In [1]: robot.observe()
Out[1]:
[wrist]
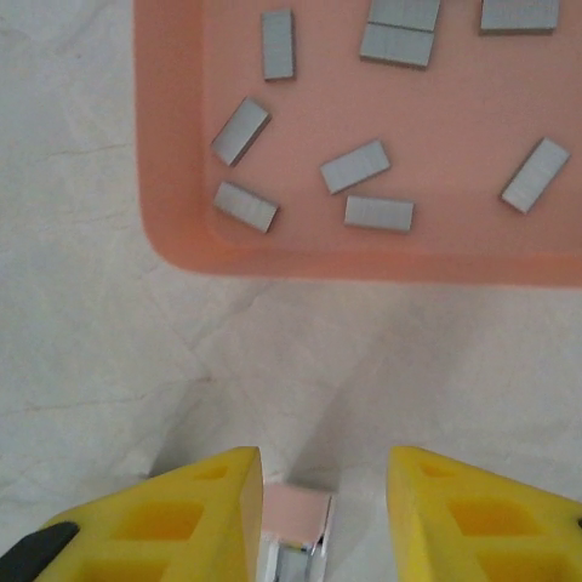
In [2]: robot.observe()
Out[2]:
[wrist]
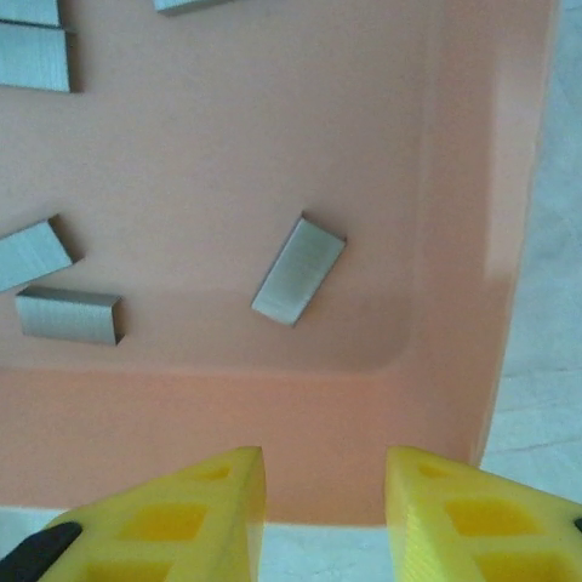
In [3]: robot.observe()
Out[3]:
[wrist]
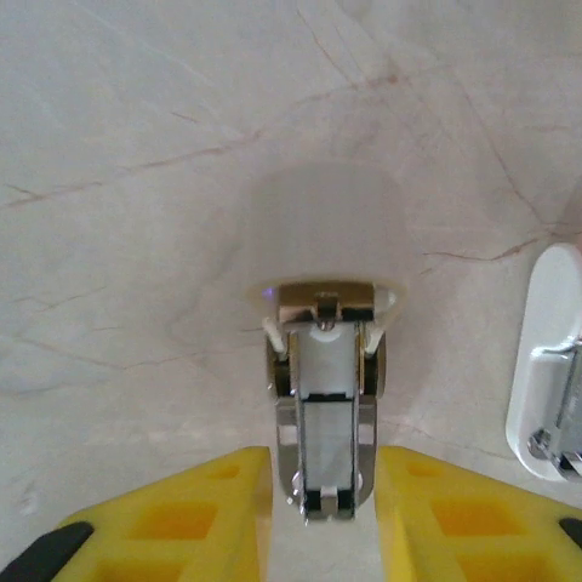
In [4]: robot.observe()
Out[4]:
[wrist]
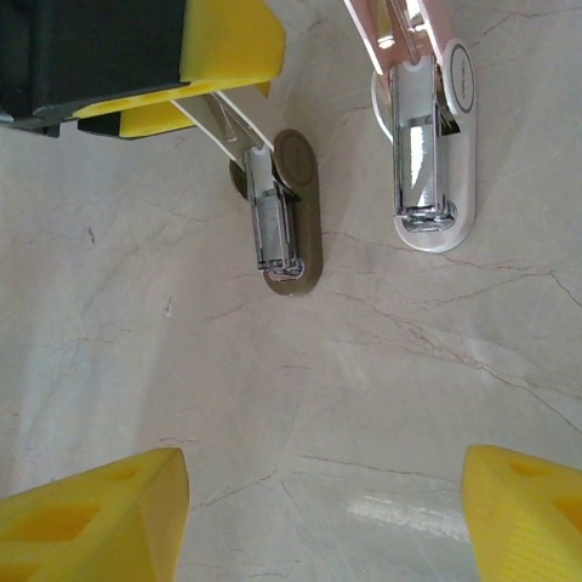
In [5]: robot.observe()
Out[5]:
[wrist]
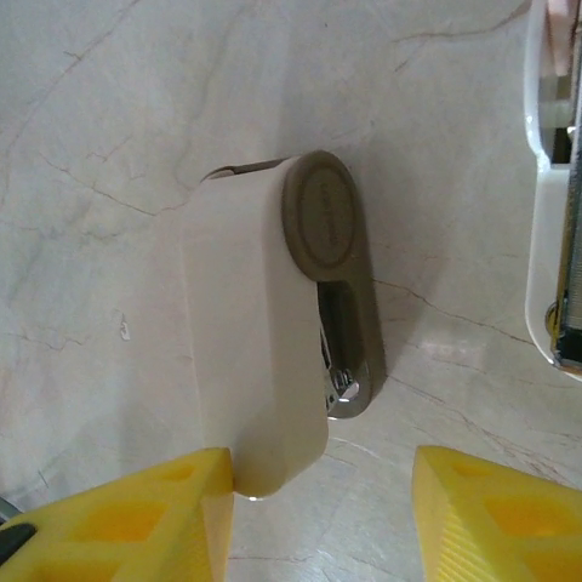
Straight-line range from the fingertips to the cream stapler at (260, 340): 2.9 cm.
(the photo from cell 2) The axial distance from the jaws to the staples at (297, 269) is 3.9 cm.
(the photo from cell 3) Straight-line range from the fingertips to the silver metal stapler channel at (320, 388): 2.0 cm.
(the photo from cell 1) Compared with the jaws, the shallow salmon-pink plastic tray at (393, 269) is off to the right.
